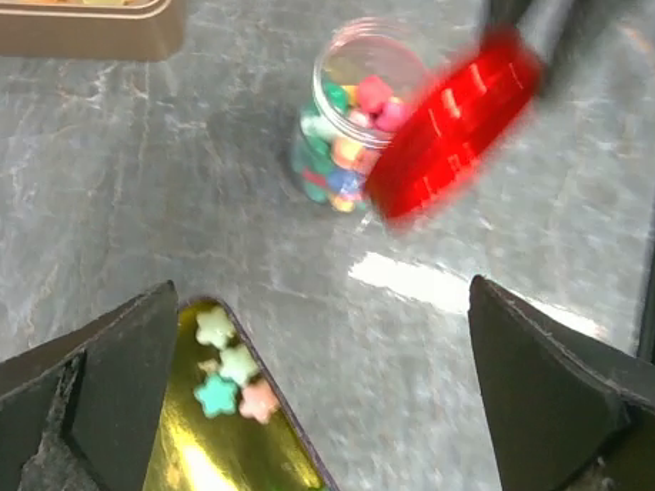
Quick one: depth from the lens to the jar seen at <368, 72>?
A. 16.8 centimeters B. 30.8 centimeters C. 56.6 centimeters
B

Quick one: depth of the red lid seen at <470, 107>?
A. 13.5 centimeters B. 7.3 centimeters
A

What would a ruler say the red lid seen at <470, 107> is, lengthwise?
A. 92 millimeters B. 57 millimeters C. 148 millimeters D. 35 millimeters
B

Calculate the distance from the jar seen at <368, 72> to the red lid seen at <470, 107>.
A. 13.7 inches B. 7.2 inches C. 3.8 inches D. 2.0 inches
B

